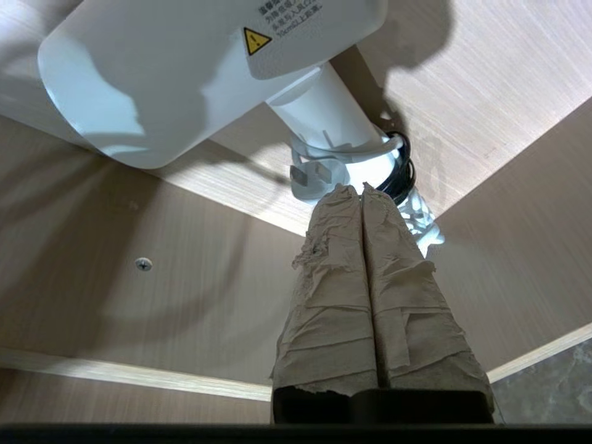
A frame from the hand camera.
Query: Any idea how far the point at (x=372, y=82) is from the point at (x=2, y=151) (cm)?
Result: around 19.5cm
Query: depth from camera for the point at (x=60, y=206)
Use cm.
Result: around 21.0cm
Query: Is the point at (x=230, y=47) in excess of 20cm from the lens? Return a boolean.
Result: false
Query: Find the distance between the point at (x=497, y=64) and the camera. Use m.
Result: around 0.213m
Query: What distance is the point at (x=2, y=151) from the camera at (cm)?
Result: around 20.8cm
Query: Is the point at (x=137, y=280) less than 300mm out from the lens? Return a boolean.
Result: true
